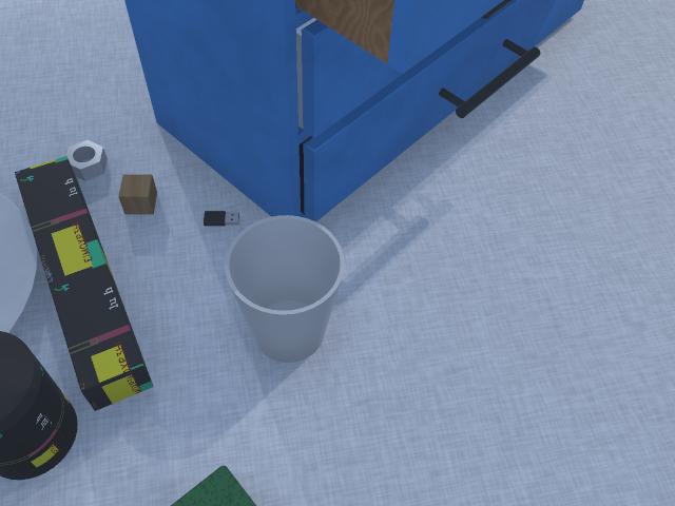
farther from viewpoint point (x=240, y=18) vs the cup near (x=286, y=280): The cup near (x=286, y=280).
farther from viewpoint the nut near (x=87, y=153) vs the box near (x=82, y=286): The nut.
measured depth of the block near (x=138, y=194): 23.6 in.
